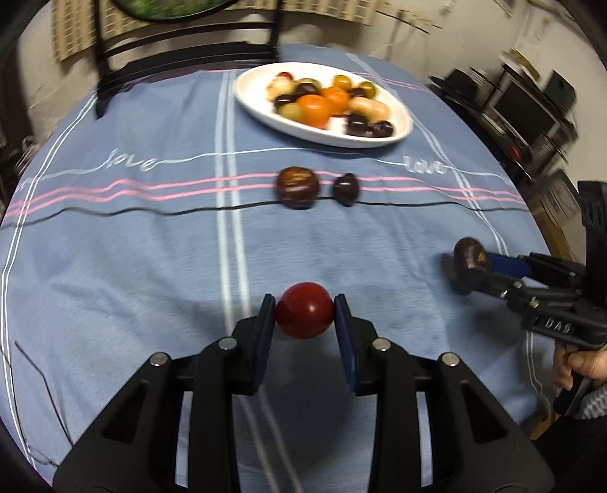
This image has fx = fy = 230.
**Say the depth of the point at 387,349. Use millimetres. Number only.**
74

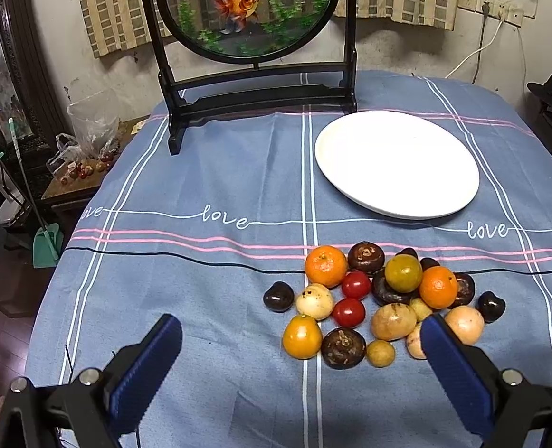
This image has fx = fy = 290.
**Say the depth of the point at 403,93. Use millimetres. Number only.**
556

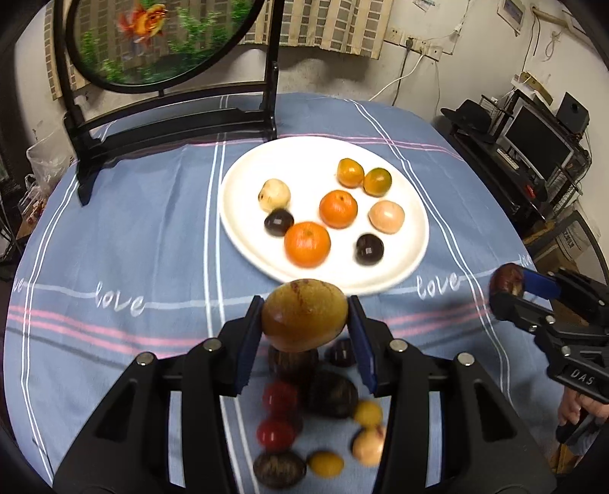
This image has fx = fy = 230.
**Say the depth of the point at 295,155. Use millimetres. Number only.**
327

